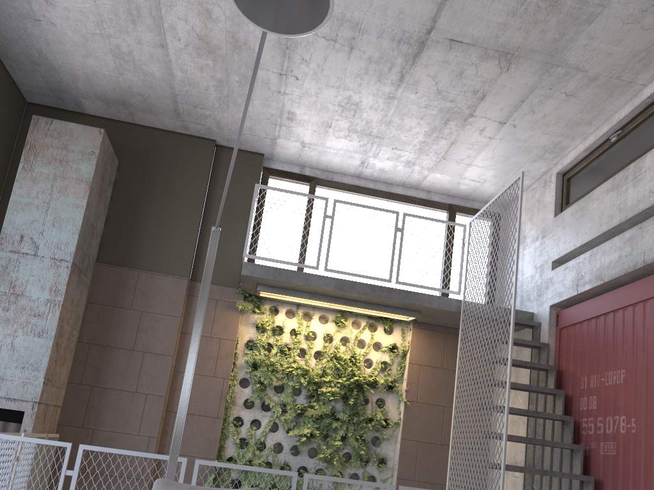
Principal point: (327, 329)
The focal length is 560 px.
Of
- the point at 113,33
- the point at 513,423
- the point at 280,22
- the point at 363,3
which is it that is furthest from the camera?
the point at 513,423

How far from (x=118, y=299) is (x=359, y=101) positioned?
12.3ft

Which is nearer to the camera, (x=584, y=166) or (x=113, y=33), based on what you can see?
(x=113, y=33)

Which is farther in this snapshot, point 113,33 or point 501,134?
point 501,134

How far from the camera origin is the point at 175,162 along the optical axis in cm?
745

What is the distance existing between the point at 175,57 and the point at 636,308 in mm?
5371

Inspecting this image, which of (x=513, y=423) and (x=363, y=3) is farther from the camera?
(x=513, y=423)

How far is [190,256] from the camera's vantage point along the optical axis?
7.24 metres

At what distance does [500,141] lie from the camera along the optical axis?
266 inches

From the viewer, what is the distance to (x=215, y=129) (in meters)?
7.34

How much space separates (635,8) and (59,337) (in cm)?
634

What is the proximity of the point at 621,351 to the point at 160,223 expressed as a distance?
5.57m

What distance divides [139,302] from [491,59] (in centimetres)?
482

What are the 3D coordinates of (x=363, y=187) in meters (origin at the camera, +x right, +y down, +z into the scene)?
(0.53, -2.06, 8.10)

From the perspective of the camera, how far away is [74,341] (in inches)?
264

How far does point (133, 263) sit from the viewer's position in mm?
7105

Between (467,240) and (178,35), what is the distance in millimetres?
3952

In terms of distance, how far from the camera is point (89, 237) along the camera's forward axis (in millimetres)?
6646

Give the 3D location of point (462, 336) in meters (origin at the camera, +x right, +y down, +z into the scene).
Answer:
(1.60, 0.09, 6.61)

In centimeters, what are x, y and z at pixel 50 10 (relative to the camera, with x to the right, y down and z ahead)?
(-276, -318, 559)

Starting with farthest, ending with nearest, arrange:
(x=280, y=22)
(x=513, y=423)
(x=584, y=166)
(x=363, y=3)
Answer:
(x=513, y=423), (x=584, y=166), (x=363, y=3), (x=280, y=22)

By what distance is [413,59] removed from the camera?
18.3ft

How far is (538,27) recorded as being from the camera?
498cm
